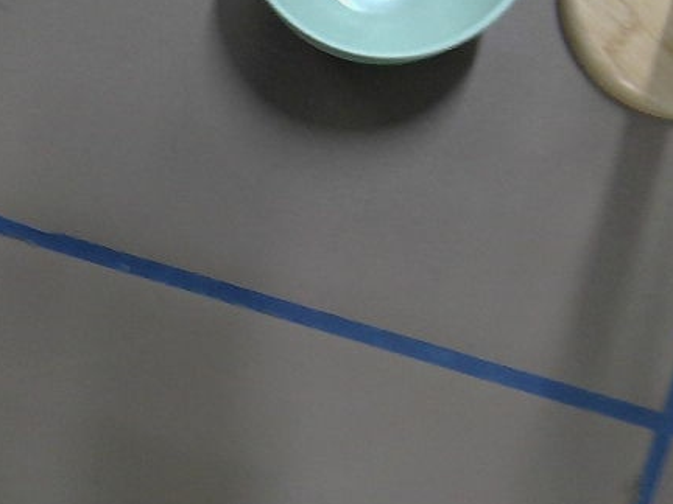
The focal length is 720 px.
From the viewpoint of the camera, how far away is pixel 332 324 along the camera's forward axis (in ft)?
1.192

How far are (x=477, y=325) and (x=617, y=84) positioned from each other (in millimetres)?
138

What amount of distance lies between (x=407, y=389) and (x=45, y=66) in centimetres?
24.2

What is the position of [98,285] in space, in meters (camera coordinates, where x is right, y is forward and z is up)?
(-0.118, 0.352, -0.017)

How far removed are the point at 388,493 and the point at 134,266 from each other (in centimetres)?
17.3

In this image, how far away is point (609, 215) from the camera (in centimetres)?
37.6

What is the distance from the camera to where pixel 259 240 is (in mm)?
360

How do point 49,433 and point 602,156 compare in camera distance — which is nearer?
point 49,433

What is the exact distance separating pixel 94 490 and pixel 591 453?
0.832ft

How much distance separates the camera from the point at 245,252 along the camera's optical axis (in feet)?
1.178

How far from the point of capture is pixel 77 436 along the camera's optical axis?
35.0 cm

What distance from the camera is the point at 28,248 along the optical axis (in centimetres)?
34.9

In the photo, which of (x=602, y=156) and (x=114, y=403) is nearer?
(x=114, y=403)

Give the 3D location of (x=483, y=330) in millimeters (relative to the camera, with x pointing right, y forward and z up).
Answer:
(75, 370, -40)

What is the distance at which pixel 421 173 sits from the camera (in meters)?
0.367

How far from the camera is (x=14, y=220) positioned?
13.72 inches

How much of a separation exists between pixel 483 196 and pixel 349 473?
15.6 centimetres

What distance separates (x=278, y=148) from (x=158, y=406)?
0.143 m

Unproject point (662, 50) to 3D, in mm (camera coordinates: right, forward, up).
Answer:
(160, 369, 99)

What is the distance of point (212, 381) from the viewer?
0.358 meters
